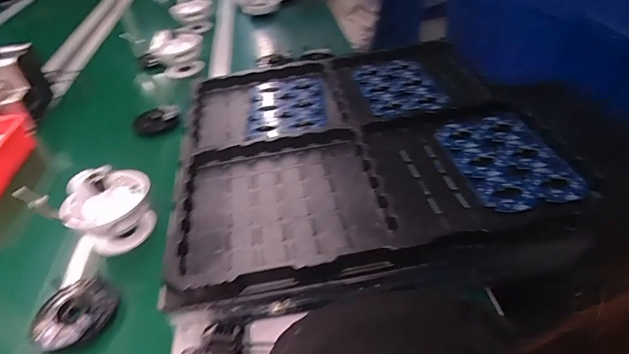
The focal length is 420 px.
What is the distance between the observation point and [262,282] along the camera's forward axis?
466mm

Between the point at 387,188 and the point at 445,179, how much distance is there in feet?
0.310

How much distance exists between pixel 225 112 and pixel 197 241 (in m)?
0.330

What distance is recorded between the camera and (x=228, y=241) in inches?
20.78

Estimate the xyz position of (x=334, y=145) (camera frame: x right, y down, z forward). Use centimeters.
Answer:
(3.3, -5.0, 66.9)

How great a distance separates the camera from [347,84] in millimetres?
799

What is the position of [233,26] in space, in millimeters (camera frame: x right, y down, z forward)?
(-290, -535, 1485)

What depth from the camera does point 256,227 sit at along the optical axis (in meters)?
0.542

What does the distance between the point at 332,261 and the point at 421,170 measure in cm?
22.6

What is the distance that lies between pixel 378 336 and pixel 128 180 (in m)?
0.455

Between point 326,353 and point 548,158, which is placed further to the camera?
point 548,158

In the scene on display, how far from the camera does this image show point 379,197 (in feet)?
1.776

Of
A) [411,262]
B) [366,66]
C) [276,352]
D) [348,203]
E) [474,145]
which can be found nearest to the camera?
[276,352]

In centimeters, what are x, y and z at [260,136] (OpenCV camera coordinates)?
(-9.1, -6.8, 70.0)

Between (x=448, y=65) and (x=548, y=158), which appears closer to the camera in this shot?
(x=548, y=158)

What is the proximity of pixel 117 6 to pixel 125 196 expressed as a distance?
1.550 meters

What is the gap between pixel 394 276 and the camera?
1.584 feet

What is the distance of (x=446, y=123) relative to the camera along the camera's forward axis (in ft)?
2.225

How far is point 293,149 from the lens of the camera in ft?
2.197

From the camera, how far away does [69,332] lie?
508mm

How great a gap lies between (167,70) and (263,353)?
880mm

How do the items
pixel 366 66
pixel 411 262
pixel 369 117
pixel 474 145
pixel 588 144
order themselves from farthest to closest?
pixel 588 144
pixel 366 66
pixel 369 117
pixel 474 145
pixel 411 262

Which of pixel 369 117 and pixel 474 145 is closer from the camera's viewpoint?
pixel 474 145
